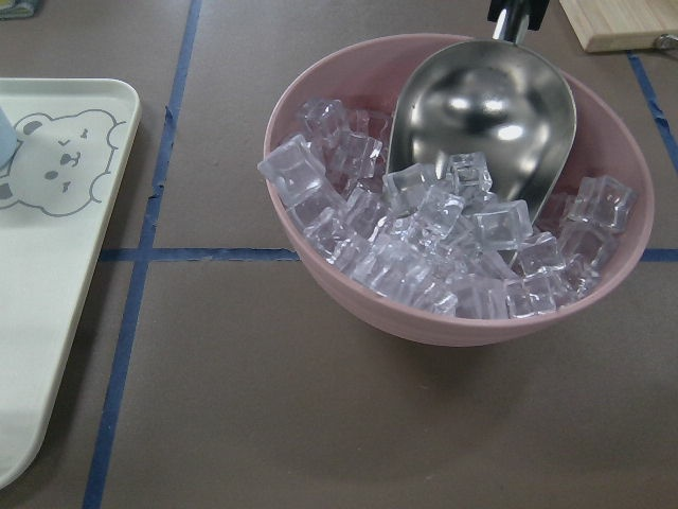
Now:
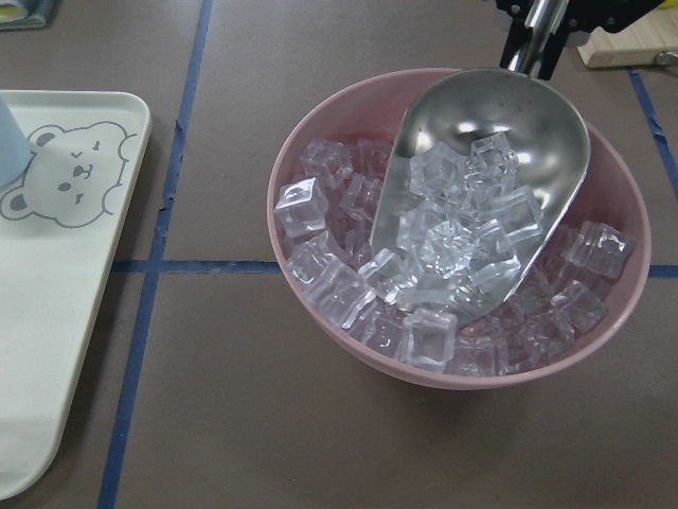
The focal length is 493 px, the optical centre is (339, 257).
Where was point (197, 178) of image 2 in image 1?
[188, 165]
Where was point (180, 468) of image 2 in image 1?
[170, 461]
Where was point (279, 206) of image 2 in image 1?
moved
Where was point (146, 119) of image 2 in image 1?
[136, 106]
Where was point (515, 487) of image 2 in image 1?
[520, 476]
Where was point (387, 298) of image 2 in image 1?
moved
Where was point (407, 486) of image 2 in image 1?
[407, 477]
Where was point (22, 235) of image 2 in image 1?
[7, 225]
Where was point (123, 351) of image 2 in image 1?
[111, 341]
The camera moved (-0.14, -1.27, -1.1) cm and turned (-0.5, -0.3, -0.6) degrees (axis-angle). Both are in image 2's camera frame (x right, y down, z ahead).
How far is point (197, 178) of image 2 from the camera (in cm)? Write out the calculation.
Match in image 1: (188, 165)
Lens distortion: small
Without the rotation = (188, 165) rotated by (0.5, 0.3, 0.6) degrees = (192, 159)
Shift in y = 159 - 178 = -19 px
Pixels from centre = 159 - 257 = -98 px
Depth = (focal length * move down - pixels from centre * move ahead) / shift = (493 * (-1.27) - (-98) * (-1.1)) / (-19) = (-626.11 - 107.8) / (-19) = -733.91 / (-19) = 38.6 cm
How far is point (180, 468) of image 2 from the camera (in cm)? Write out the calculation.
Match in image 1: (170, 461)
Lens distortion: small
Without the rotation = (170, 461) rotated by (0.5, 0.3, 0.6) degrees = (171, 454)
Shift in y = 454 - 468 = -14 px
Pixels from centre = 454 - 257 = 197 px
Depth = (focal length * move down - pixels from centre * move ahead) / shift = (493 * (-1.27) - 197 * (-1.1)) / (-14) = (-626.11 - (-216.7)) / (-14) = -409.41 / (-14) = 29.2 cm
